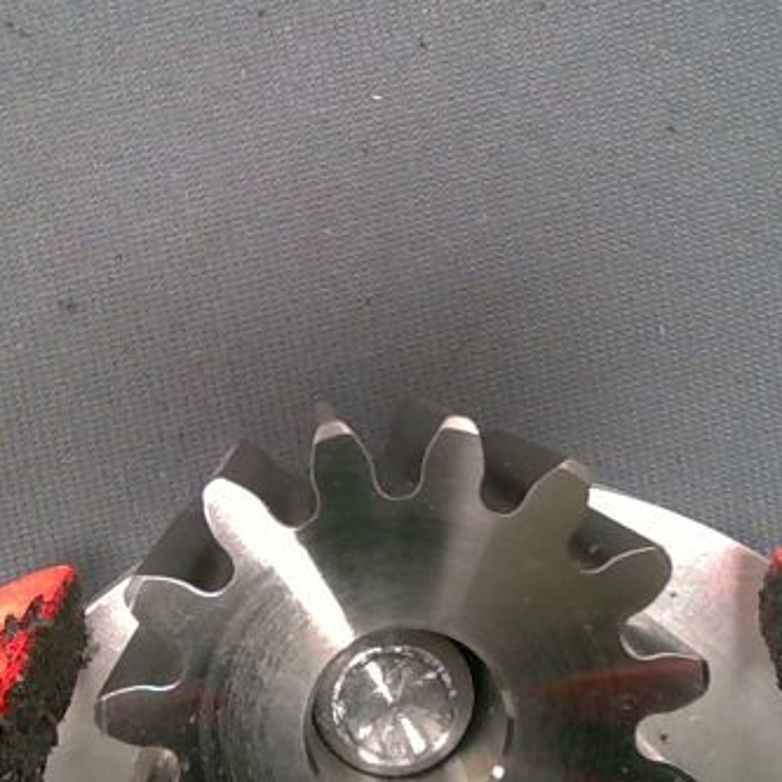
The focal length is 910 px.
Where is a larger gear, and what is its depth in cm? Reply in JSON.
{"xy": [395, 710], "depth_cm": 7.8}
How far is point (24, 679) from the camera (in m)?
0.083
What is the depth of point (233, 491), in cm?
7.4
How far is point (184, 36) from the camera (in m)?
0.108
